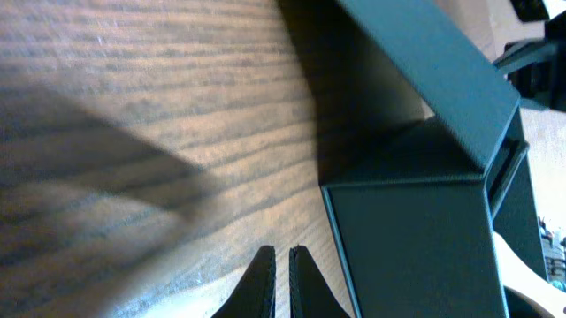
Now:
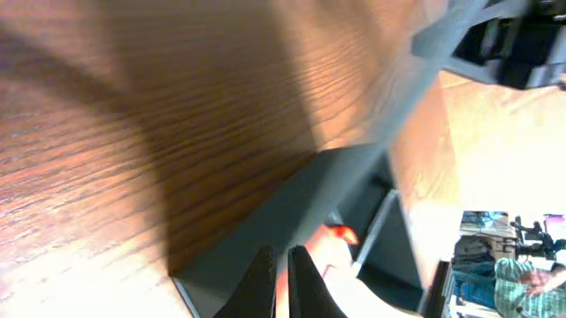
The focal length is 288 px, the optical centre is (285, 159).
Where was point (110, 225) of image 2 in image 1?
[263, 107]
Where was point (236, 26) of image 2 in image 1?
out of view
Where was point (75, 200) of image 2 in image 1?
[235, 68]
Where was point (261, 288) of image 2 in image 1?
on the gripper
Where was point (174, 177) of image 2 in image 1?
[312, 79]
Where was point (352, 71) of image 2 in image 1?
hidden
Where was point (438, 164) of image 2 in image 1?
hidden
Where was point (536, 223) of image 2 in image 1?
out of view
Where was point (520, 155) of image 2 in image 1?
out of view
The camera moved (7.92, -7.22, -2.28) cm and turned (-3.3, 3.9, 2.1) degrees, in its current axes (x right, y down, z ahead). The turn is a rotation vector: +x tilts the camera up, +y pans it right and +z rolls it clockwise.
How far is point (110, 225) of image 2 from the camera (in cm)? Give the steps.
Match in image 1: (263, 107)
Lens distortion: small
Without the rotation = (263, 107) rotated by (3.3, -3.9, -2.1) degrees = (241, 90)
Disparity in y = 90 − 225 = -135 px
Pixels from centre = 90 − 159 = -69 px
Depth = (focal length × move down − pixels from centre × move ahead) / disparity = (288 × (-7.22) − (-69) × (-2.28)) / (-135) = (-2079.36 − 157.32) / (-135) = -2236.68 / (-135) = 16.6 cm
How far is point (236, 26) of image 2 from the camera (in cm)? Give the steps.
Match in image 1: out of view, so can't triangulate
Depth by eye ≈ 25.5 cm
